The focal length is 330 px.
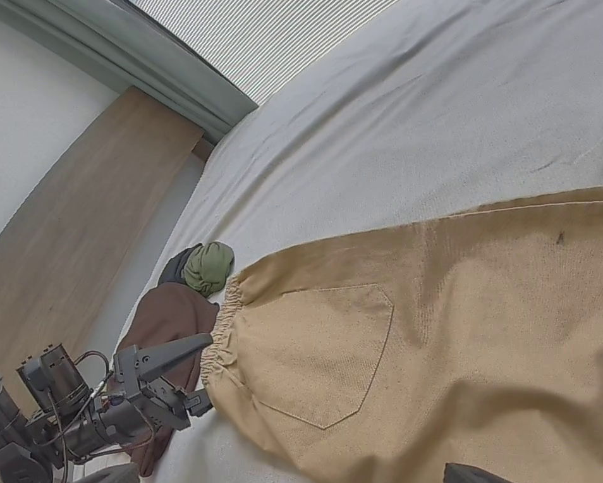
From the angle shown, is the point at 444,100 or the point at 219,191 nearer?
the point at 444,100

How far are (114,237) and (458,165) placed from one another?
106.4 centimetres

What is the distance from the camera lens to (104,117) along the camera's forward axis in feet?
3.828

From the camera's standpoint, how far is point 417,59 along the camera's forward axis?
523 mm

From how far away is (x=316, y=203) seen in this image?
1.550 ft

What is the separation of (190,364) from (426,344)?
368 millimetres

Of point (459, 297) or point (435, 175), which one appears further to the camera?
point (435, 175)

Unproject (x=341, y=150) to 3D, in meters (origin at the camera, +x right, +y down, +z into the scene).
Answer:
(0.062, -0.144, 0.517)

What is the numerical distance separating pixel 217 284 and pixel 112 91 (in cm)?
127.3

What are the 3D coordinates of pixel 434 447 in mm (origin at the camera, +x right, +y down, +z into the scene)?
(72, 105, 143)

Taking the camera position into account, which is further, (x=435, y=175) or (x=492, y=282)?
(x=435, y=175)

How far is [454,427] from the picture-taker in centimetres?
14.4

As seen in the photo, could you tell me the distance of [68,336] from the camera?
803mm

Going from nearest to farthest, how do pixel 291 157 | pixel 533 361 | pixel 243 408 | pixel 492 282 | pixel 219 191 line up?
1. pixel 533 361
2. pixel 492 282
3. pixel 243 408
4. pixel 291 157
5. pixel 219 191

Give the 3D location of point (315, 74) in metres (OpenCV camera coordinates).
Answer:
(0.043, -0.516, 0.982)

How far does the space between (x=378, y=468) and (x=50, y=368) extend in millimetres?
317

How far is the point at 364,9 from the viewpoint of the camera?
106.2cm

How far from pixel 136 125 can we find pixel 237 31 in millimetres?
543

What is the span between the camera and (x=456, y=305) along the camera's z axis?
0.203 meters

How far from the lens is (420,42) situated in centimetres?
56.2

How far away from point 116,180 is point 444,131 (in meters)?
1.124

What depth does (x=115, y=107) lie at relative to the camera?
121.3cm

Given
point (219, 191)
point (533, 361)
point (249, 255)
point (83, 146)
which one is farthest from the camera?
point (83, 146)
